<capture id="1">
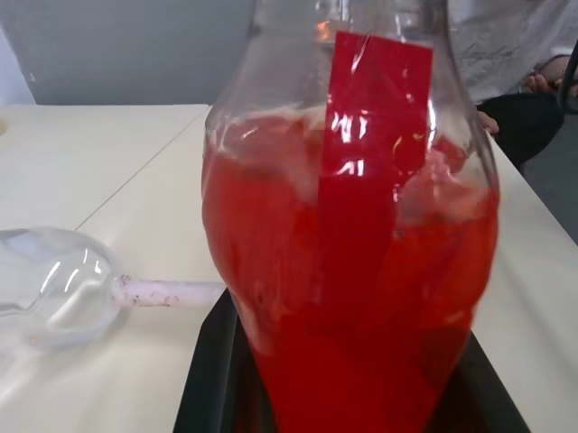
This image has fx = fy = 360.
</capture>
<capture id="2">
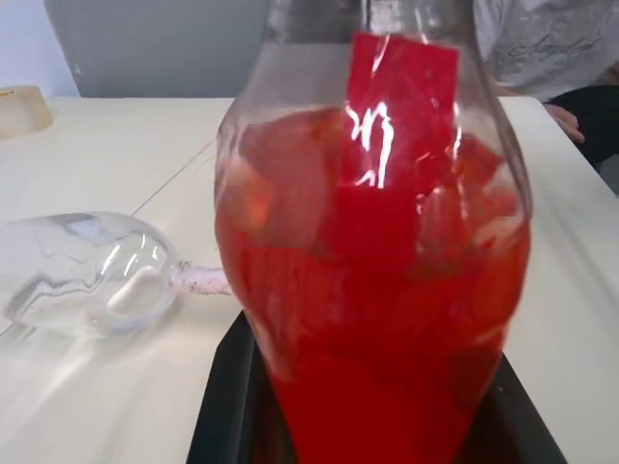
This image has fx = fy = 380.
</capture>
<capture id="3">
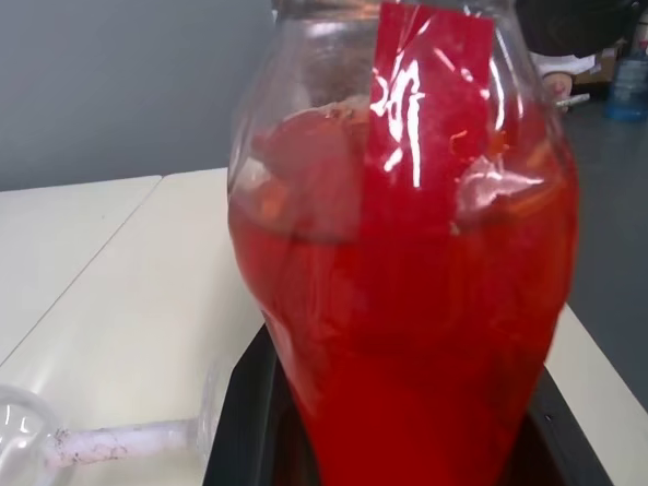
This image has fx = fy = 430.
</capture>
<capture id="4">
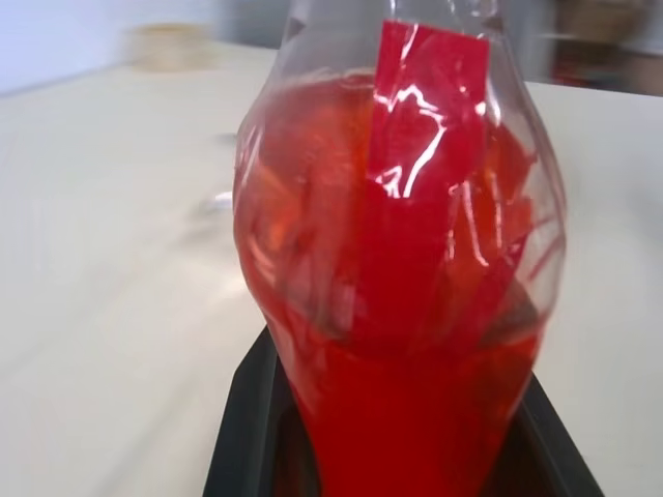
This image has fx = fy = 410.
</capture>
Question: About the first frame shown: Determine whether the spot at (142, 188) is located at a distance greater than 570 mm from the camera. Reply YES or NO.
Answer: NO

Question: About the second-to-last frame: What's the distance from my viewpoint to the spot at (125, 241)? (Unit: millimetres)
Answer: 438 mm

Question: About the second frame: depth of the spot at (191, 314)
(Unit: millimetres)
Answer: 231 mm

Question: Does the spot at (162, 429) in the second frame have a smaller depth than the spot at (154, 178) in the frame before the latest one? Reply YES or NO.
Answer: YES

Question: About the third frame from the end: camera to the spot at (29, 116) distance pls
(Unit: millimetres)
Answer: 543 mm

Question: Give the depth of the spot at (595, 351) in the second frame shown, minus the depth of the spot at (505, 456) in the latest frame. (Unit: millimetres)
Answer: 133 mm

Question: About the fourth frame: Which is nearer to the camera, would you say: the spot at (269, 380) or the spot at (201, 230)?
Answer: The spot at (269, 380)

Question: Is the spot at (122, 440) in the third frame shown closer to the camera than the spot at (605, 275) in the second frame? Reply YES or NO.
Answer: YES

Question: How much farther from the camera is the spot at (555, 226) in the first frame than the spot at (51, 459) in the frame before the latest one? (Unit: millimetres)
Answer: 92 mm

